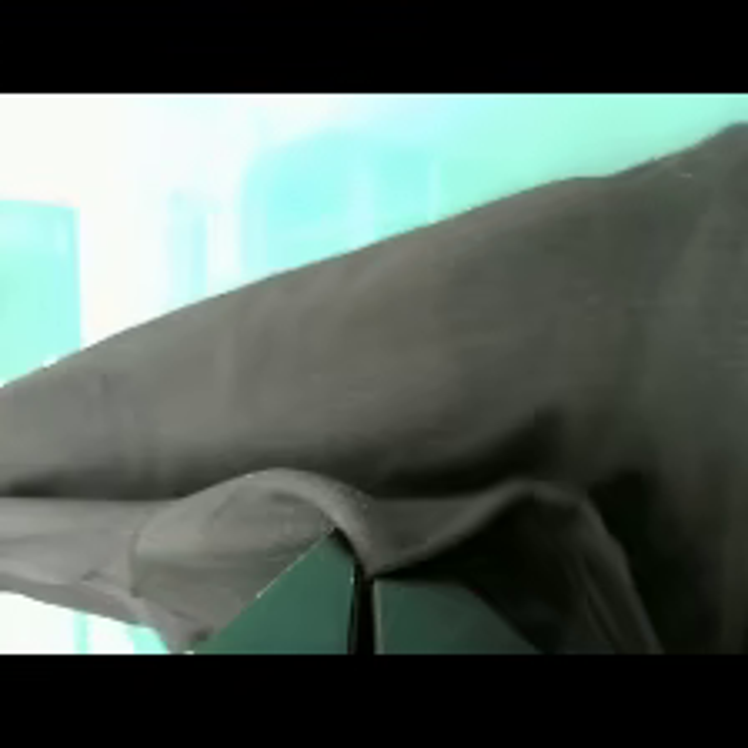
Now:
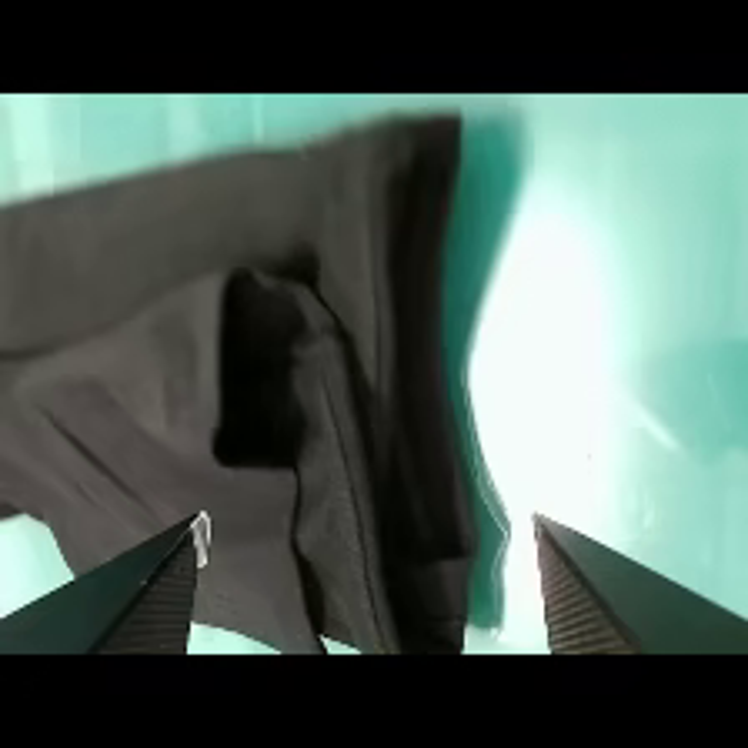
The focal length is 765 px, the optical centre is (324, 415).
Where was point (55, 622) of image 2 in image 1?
on the gripper
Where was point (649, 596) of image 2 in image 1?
on the gripper
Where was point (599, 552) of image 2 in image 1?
on the gripper
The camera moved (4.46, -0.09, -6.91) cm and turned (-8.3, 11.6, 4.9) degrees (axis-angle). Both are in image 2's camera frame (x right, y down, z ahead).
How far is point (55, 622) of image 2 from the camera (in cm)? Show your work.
Same point in image 1: it moves with the camera, so can't triangulate
Depth by eye: about 11.4 cm
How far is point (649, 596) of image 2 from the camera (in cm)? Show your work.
Same point in image 1: it moves with the camera, so can't triangulate
Depth by eye: about 11.8 cm
